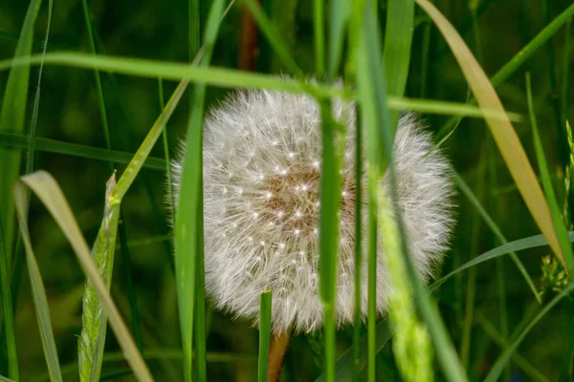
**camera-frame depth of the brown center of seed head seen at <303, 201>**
That's 8.0 in.

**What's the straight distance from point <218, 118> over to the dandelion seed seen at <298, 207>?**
About 1.0 in apart.

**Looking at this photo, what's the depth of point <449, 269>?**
Depth: 9.7 in.

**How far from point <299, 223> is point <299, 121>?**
I'd say 0.8 in.

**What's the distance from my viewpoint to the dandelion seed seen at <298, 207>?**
Close to 8.0 in.

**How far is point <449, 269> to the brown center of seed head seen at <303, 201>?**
Looks like 2.1 in.

